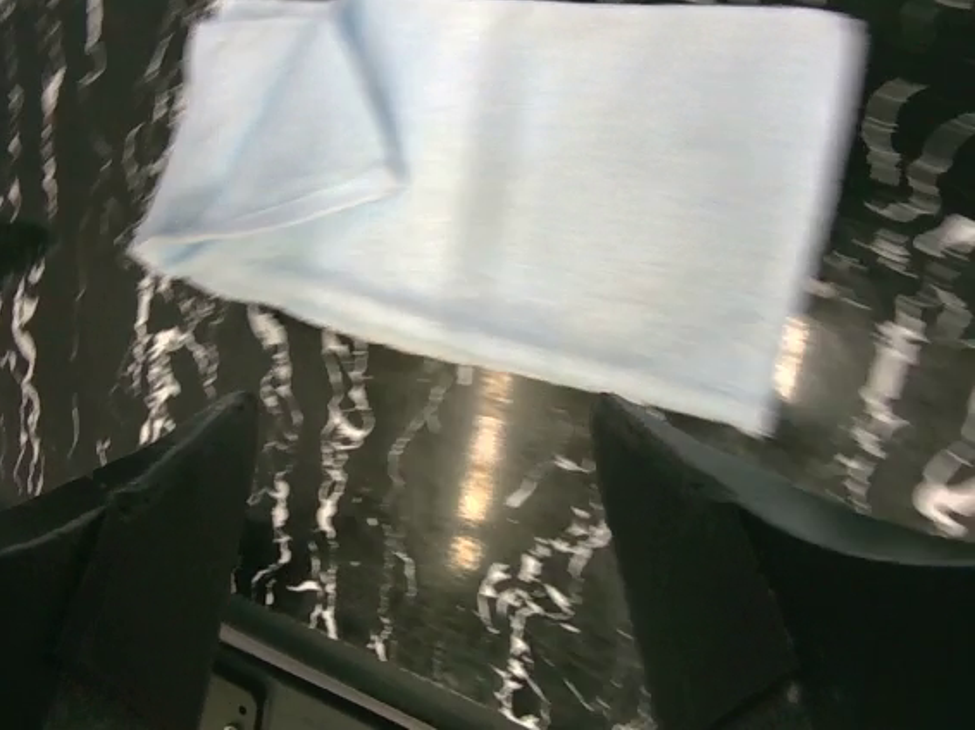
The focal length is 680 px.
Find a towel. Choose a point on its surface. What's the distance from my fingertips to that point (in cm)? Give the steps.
Where the fingertips would meet: pixel (422, 412), depth ≈ 14.9 cm
Towel: pixel (571, 195), depth ≈ 32.3 cm
Ahead = object depth - fingertip depth = 32.3 - 14.9 = 17.4 cm
Right of the fingertips ≈ 6.9 cm
Down from the fingertips ≈ -8.1 cm
Total distance = √(ahead² + right² + down²) = √(17.4² + 6.9² + (-8.1)²) = 20.4 cm
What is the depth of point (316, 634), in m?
0.41
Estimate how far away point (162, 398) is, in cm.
44.5
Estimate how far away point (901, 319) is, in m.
0.28
